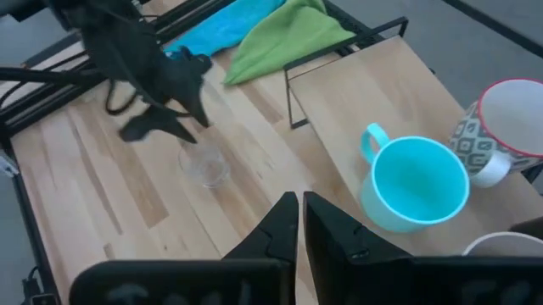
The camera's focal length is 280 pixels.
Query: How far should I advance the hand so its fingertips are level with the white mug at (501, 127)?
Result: ~154 mm
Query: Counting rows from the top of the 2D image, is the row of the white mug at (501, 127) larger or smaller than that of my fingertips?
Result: Smaller
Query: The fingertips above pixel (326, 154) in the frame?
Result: No
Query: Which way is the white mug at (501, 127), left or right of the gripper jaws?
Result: Right
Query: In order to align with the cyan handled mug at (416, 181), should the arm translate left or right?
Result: Right
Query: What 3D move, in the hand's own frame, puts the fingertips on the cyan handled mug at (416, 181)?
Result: Right: 149 mm, then down: 80 mm, then forward: 181 mm
